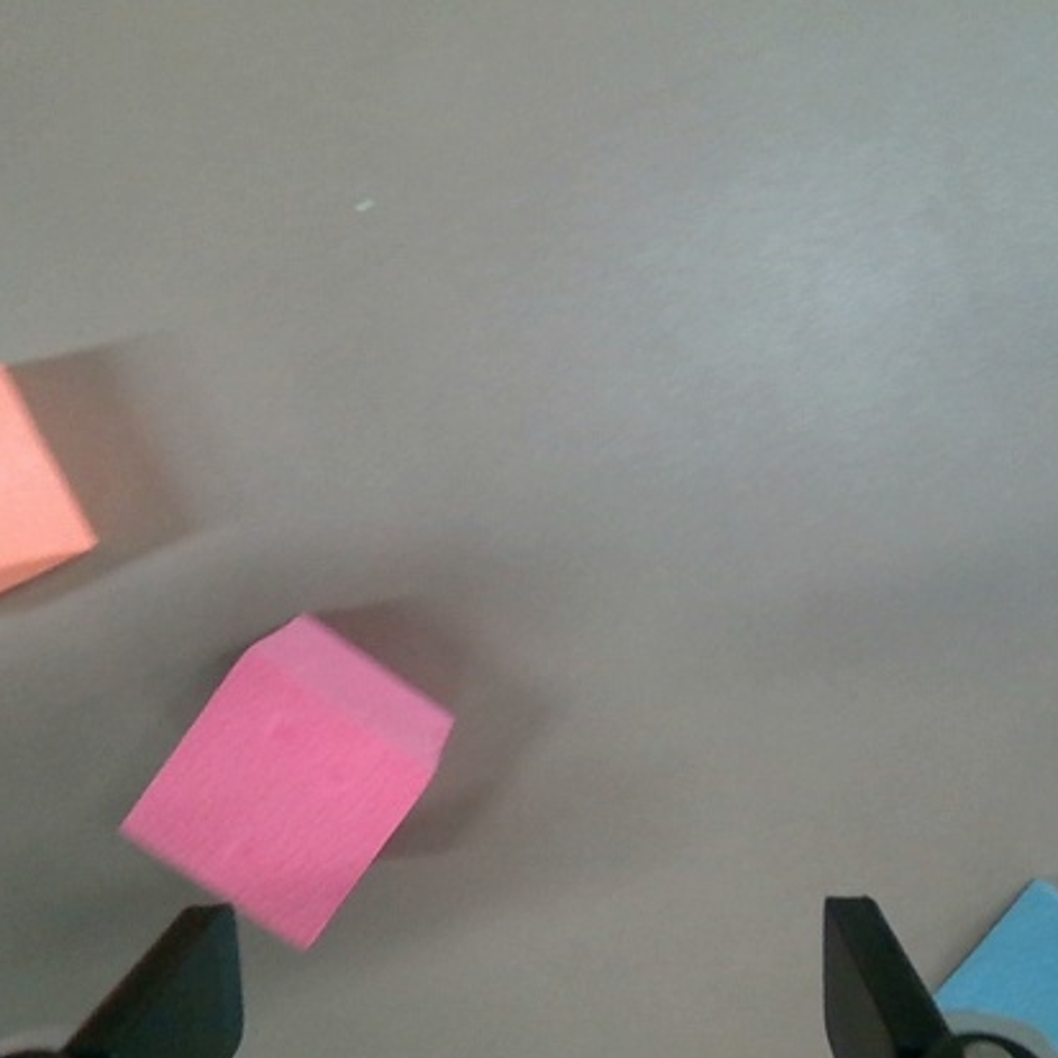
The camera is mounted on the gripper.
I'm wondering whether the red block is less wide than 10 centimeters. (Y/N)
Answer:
Y
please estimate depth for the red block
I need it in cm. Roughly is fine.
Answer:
around 26 centimeters
